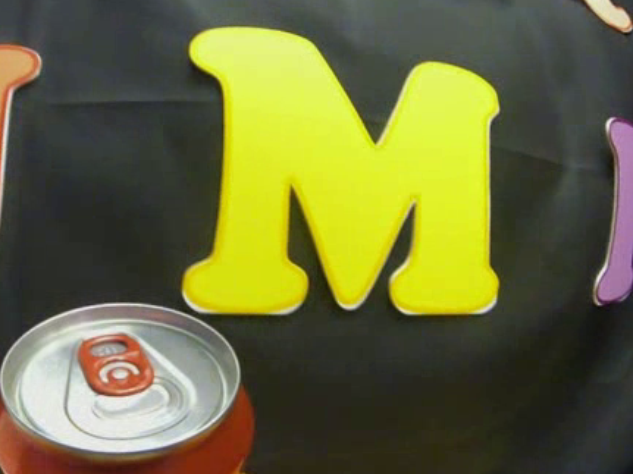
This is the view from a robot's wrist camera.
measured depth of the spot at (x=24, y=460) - 73 mm
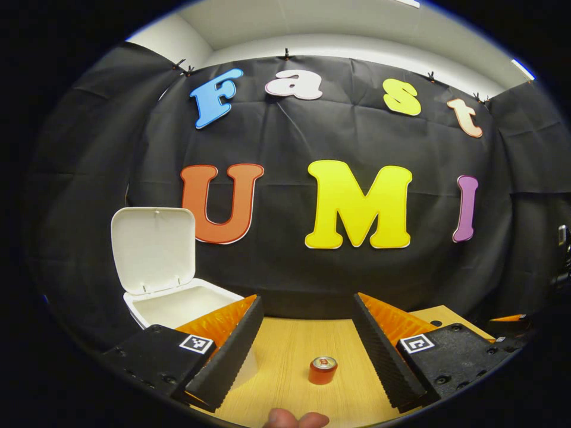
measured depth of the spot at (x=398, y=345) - 54 mm
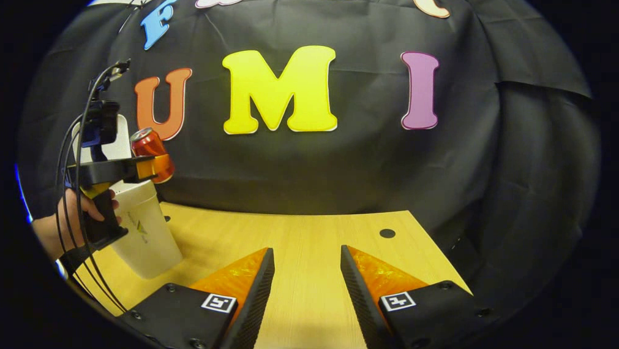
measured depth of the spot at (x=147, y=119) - 509 mm
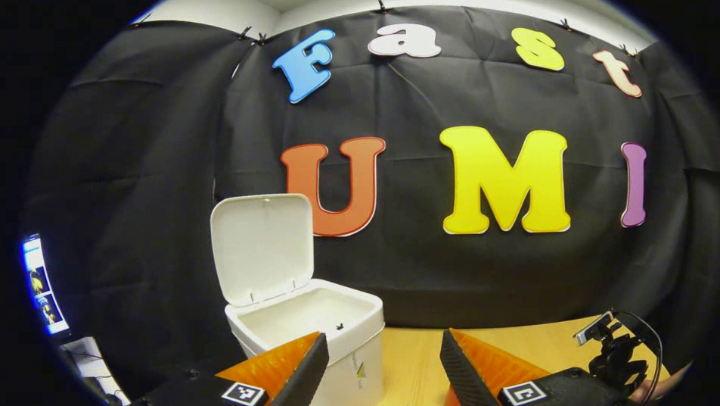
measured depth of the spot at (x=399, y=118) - 616 mm
